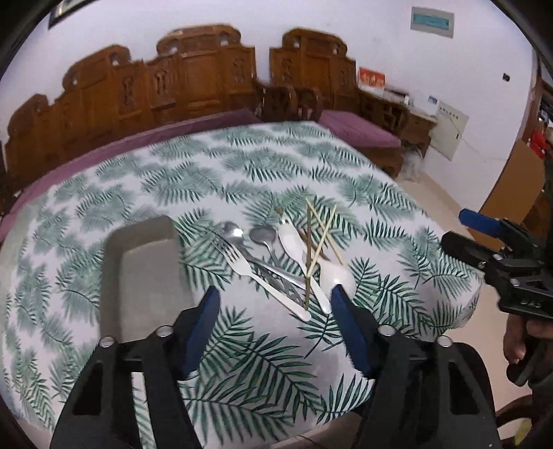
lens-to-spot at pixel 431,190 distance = 1468 mm
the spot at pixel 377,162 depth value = 1097 mm
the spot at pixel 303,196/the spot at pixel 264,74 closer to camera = the spot at pixel 303,196
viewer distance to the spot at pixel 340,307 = 105 mm
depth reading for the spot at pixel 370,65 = 1200 mm
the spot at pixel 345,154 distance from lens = 585 mm
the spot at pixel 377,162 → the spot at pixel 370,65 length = 996 mm
